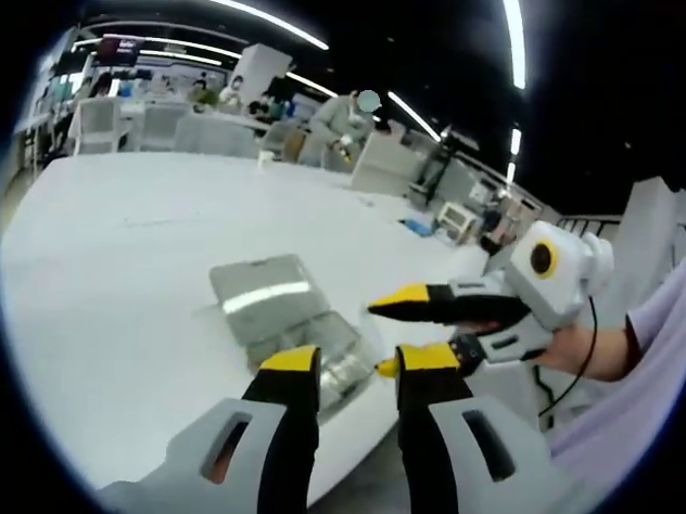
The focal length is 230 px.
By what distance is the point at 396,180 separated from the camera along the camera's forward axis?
159.7 cm

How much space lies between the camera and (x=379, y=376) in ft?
1.10

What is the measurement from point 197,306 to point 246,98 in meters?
5.48

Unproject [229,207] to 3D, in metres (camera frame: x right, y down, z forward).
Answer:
(-0.325, -0.137, 0.592)

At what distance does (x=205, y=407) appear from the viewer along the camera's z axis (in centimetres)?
19.2

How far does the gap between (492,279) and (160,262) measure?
49.3cm

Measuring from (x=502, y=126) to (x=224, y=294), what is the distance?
17.190 feet

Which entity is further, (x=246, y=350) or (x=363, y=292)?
(x=363, y=292)

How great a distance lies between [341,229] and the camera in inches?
30.50

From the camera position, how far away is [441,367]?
3.17 inches

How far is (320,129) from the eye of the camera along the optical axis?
1373mm

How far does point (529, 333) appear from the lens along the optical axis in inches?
4.76

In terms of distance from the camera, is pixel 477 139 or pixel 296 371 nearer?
pixel 296 371

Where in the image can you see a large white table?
(126, 267)

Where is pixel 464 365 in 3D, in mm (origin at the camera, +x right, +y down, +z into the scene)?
(75, 69, 119)

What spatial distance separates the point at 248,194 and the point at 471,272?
3.313 ft

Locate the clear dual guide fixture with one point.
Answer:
(289, 321)

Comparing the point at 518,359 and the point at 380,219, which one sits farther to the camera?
the point at 380,219

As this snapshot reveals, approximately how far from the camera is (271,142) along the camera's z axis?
264.9 cm
